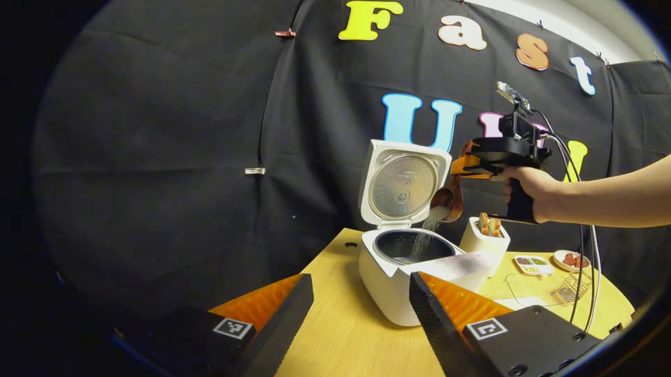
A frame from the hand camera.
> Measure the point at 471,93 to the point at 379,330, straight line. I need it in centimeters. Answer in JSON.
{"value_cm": 97.0}
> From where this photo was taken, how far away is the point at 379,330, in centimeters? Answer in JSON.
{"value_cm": 37.5}
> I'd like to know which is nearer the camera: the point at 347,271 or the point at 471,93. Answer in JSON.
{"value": "point at 347,271"}
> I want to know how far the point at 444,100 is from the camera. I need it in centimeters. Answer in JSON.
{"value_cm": 75.0}
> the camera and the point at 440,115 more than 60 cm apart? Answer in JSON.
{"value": true}
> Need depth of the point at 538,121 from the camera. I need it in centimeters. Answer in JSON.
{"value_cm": 62.5}
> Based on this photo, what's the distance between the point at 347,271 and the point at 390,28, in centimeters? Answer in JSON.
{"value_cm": 109.5}
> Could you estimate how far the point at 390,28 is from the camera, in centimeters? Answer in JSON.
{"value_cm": 71.8}
